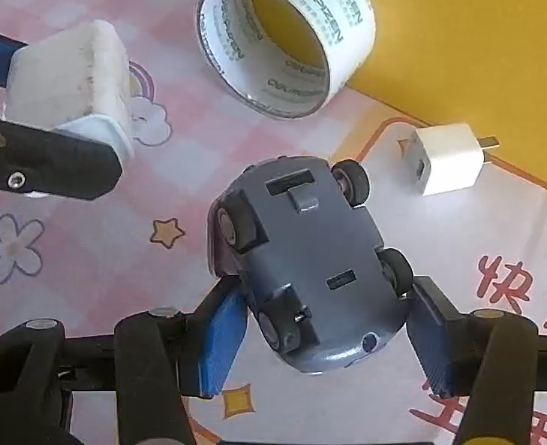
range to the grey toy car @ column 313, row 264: 13.2 cm
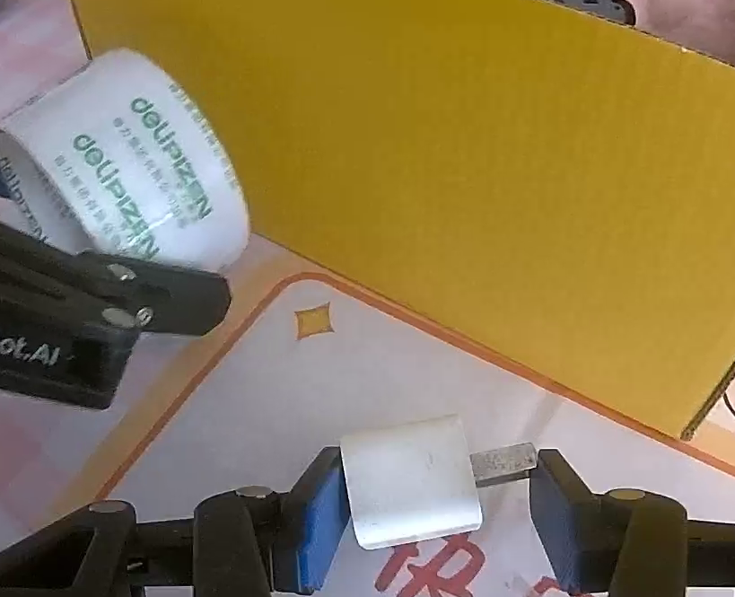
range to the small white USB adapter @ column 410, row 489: 13.2 cm
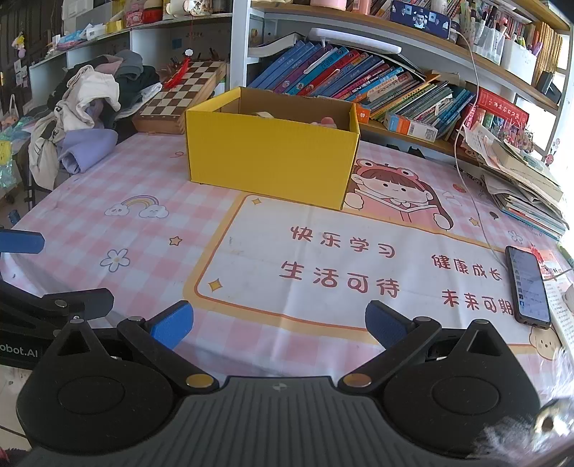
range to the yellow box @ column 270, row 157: 34.7 cm
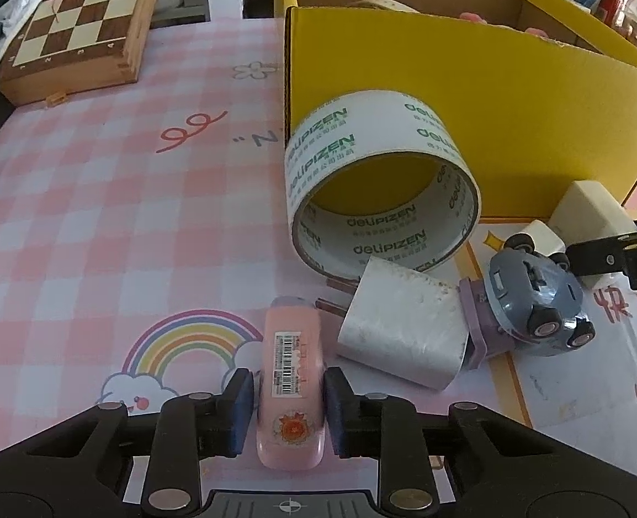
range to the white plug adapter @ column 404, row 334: 15.5 cm
